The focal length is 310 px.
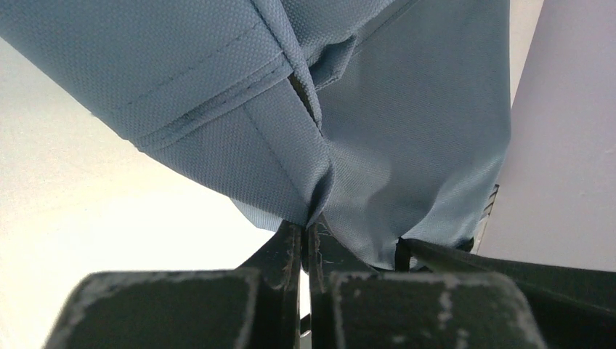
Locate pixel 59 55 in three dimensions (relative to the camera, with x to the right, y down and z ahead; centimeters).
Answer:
(-6.9, -3.3, 8.6)

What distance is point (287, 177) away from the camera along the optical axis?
0.119m

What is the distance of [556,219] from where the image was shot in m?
0.676

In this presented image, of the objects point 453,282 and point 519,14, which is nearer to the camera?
point 453,282

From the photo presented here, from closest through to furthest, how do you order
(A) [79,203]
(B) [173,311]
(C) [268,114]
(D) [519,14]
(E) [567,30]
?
(B) [173,311] < (C) [268,114] < (A) [79,203] < (D) [519,14] < (E) [567,30]

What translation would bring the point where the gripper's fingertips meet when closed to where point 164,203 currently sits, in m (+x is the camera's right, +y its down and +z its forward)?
(-0.089, -0.001, 0.045)

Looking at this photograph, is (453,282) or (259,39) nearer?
(453,282)

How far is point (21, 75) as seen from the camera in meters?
0.132

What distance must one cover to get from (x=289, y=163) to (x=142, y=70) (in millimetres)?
56

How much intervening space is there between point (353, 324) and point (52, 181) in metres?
0.178

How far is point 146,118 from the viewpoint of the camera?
0.322ft

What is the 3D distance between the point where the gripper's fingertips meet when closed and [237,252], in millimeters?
123

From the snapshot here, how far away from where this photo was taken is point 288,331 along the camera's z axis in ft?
0.197

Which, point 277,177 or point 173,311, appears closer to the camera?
point 173,311

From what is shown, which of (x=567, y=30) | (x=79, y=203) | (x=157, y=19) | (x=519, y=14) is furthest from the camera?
(x=567, y=30)

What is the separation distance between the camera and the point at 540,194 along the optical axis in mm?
684

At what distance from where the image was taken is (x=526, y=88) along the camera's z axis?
2.101 ft

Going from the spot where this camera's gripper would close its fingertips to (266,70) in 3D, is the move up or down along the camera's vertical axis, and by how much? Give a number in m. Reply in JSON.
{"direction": "up", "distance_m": 0.052}

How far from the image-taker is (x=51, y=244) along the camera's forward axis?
0.525ft

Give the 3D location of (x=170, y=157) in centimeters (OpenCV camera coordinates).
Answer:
(-4.8, -0.6, 10.7)

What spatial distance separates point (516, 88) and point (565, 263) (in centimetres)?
40.9

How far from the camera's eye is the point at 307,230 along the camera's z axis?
0.377ft

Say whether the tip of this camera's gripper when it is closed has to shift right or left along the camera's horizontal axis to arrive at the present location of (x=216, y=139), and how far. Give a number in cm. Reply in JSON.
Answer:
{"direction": "left", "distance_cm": 3.1}

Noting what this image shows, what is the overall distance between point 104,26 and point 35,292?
0.155 m

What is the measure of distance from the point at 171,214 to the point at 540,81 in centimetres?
72.6

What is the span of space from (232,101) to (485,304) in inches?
3.61

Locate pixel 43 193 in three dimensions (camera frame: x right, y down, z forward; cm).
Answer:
(-13.0, 0.9, 15.1)
